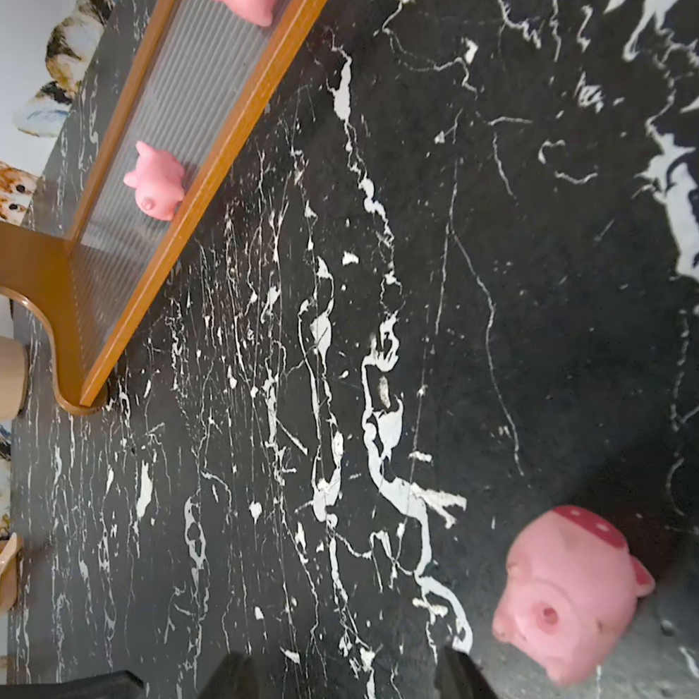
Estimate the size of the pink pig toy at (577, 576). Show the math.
Physical size ~ 3.9 cm
Edges: (521, 649), (615, 527)
Size in the image = sqrt((615 - 521)**2 + (649 - 527)**2) = 154 px
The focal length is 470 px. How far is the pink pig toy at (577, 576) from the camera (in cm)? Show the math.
Depth = focal length * physical size / size in the image = 470 * 3.9 / 154 = 11.9 cm
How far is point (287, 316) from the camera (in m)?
0.254
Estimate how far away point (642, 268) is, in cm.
13.7
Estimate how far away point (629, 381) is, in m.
0.137
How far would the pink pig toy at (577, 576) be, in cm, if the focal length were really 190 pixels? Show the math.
Depth = focal length * physical size / size in the image = 190 * 3.9 / 154 = 4.8 cm
